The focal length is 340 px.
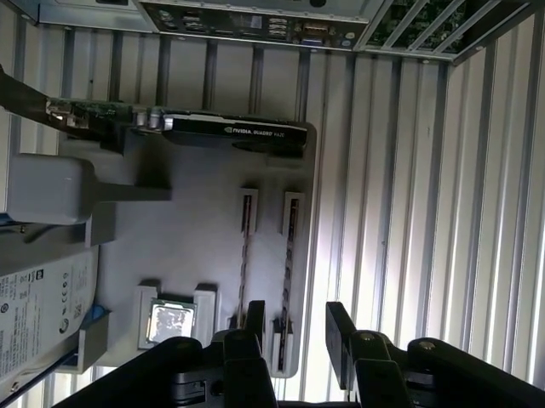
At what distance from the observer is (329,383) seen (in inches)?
11.49

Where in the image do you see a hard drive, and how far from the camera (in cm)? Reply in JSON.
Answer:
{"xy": [38, 306], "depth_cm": 20.7}

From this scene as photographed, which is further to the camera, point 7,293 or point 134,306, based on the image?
point 134,306

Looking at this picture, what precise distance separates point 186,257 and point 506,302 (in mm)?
281

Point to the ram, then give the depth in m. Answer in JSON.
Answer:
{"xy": [289, 254], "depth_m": 0.275}

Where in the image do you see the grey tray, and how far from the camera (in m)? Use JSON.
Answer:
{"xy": [196, 230], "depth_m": 0.278}

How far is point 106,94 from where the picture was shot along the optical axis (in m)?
0.28

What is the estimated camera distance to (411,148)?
286 mm

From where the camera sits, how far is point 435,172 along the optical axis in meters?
0.29

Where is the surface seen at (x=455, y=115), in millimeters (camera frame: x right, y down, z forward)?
(156, -79, 286)

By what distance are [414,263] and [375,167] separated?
91mm

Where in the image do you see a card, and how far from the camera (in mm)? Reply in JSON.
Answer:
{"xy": [230, 133], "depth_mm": 203}

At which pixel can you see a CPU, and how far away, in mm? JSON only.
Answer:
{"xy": [174, 320], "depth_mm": 269}

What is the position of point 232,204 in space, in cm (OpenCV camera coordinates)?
(-3.3, -0.3, 27.8)

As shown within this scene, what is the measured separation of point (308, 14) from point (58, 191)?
18.6 centimetres

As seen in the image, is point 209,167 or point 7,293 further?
point 209,167

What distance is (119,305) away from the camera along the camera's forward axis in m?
0.28

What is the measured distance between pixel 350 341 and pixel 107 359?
250 millimetres

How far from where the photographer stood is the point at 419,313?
0.29 meters

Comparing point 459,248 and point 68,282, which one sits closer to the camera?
point 68,282

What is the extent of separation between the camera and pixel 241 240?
0.917 feet

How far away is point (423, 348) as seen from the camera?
106 mm
